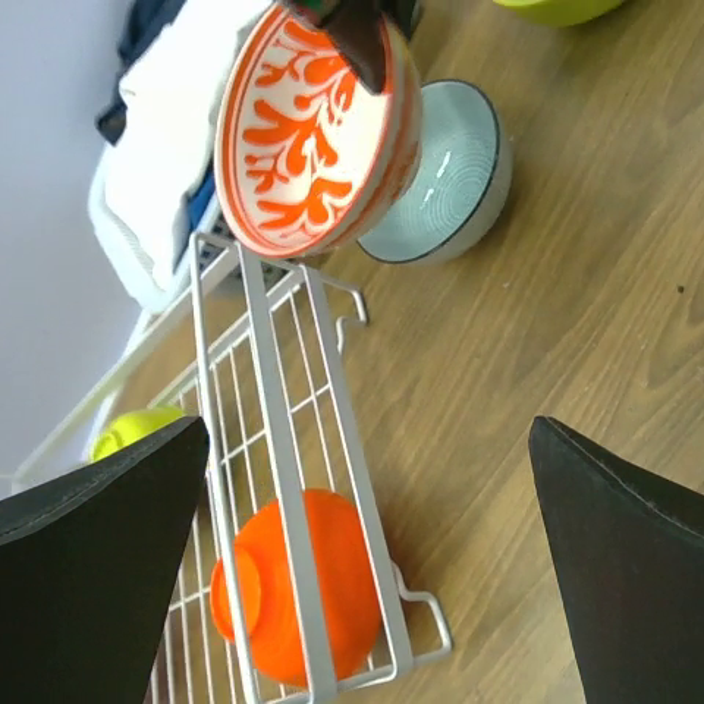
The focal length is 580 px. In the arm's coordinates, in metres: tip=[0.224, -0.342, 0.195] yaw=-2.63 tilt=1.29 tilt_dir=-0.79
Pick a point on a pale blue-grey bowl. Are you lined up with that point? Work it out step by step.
Pale blue-grey bowl: at (453, 198)
Spot straight below the gripper: (638, 480)
Gap right in the image ≈ -0.079 m
Gap up in the image ≈ 0.178 m
Image right, in the arm's axes = (cos(yaw), sin(yaw)) = (cos(-2.63), sin(-2.63)) = (-0.872, -0.490)
Image up, in the arm's axes = (-sin(yaw), cos(yaw)) = (0.490, -0.872)
Move = gap right × image right + gap up × image up = -0.079 × (-0.872, -0.490) + 0.178 × (0.490, -0.872) = (0.156, -0.117) m
Target = tip + move = (0.224, -0.342) + (0.156, -0.117) = (0.380, -0.459) m
Distance to move = √(0.156² + (-0.117)²) = 0.195 m
Lined up (within 0.02 m)? 0.195 ≥ 0.02, so no
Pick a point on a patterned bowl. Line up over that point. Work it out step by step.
Patterned bowl: at (317, 154)
Spot straight below the gripper: (638, 480)
Gap right in the image ≈ -0.077 m
Gap up in the image ≈ 0.149 m
Image right, in the arm's axes = (cos(yaw), sin(yaw)) = (cos(-2.63), sin(-2.63)) = (-0.872, -0.490)
Image up, in the arm's axes = (-sin(yaw), cos(yaw)) = (0.490, -0.872)
Move = gap right × image right + gap up × image up = -0.077 × (-0.872, -0.490) + 0.149 × (0.490, -0.872) = (0.140, -0.092) m
Target = tip + move = (0.224, -0.342) + (0.140, -0.092) = (0.364, -0.434) m
Distance to move = √(0.140² + (-0.092)²) = 0.168 m
Lined up to begin with (within 0.02 m)? 0.168 ≥ 0.02, so no
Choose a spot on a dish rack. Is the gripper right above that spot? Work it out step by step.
Dish rack: at (280, 421)
Spot straight below the gripper: (638, 480)
Gap right in the image ≈ -0.143 m
Gap up in the image ≈ 0.034 m
Image right, in the arm's axes = (cos(yaw), sin(yaw)) = (cos(-2.63), sin(-2.63)) = (-0.872, -0.490)
Image up, in the arm's axes = (-sin(yaw), cos(yaw)) = (0.490, -0.872)
Move = gap right × image right + gap up × image up = -0.143 × (-0.872, -0.490) + 0.034 × (0.490, -0.872) = (0.141, 0.040) m
Target = tip + move = (0.224, -0.342) + (0.141, 0.040) = (0.365, -0.302) m
Distance to move = √(0.141² + 0.040²) = 0.147 m
Lined up (within 0.02 m)? 0.147 ≥ 0.02, so no
